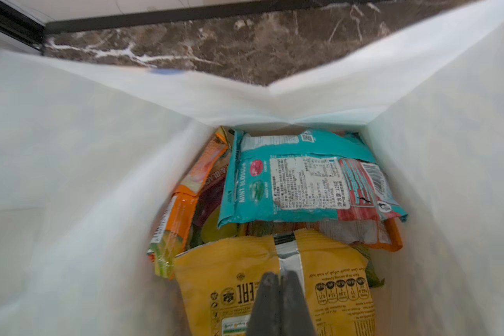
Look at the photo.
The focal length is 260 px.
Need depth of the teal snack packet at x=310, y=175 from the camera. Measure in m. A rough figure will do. 0.21m
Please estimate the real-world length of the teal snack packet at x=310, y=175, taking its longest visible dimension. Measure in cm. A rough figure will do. 14cm
